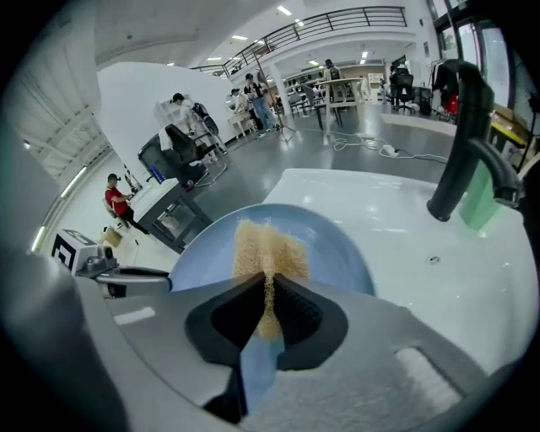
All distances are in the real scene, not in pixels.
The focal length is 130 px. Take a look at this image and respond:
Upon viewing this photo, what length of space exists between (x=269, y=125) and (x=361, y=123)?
2131 mm

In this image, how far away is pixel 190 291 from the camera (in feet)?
0.207

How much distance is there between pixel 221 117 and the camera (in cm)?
316.9

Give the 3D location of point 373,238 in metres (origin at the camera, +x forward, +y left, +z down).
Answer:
(0.140, -0.137, 0.035)

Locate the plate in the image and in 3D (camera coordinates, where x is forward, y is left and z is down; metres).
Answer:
(341, 253), at (0.112, -0.070, 0.041)

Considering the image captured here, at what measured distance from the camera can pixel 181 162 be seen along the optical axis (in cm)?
168.7

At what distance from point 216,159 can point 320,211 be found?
120.09 inches

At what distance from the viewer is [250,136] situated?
324.7cm

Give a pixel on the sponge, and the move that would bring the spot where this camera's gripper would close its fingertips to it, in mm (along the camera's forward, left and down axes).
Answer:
[267, 250], offset (3, -5, -19)

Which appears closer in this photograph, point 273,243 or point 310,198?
point 273,243

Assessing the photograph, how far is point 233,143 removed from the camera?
3291 mm

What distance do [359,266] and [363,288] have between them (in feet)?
0.065

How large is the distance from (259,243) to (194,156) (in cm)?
184.5

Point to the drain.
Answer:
(433, 261)

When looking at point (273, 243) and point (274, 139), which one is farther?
point (274, 139)

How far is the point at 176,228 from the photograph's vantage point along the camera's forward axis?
97.4cm

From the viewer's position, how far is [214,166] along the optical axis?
7.815ft

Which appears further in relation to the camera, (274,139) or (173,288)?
(274,139)

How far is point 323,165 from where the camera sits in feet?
3.860

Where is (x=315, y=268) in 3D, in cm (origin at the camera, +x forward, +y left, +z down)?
(12.6, -4.9, 6.1)
